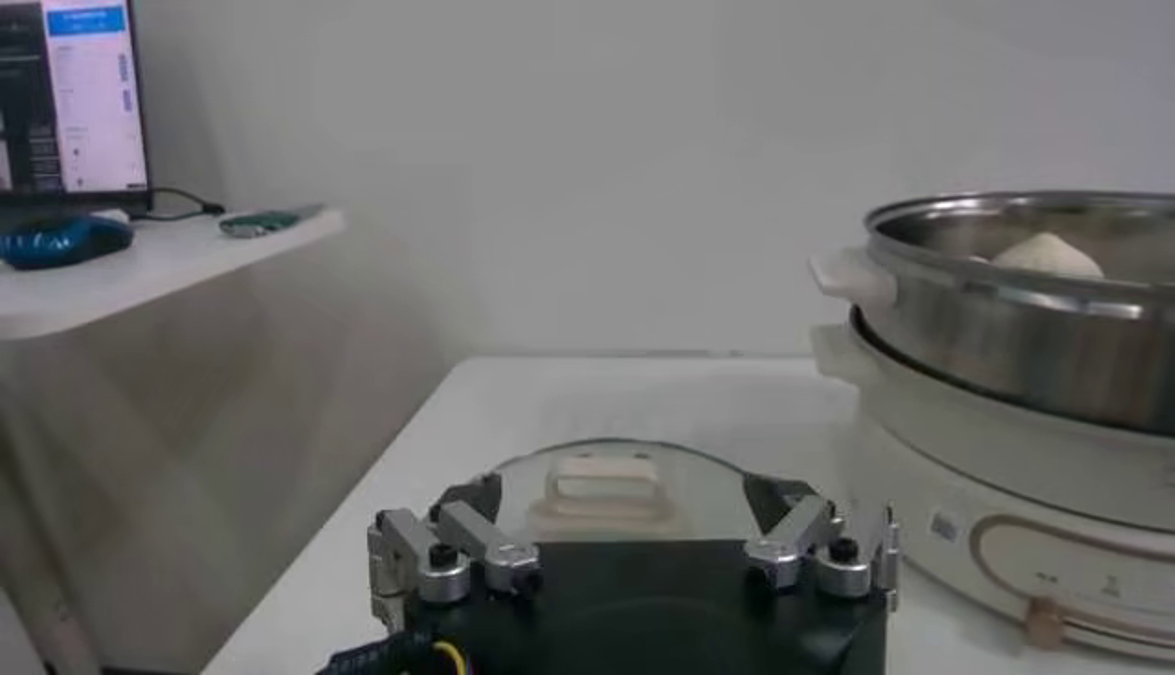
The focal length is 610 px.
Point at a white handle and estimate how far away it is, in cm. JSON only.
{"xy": [850, 277], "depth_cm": 39.1}
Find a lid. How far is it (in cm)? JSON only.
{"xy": [610, 488], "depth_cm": 43.9}
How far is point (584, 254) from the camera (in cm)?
74.9
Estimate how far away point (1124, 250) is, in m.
0.47
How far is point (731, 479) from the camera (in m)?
0.52
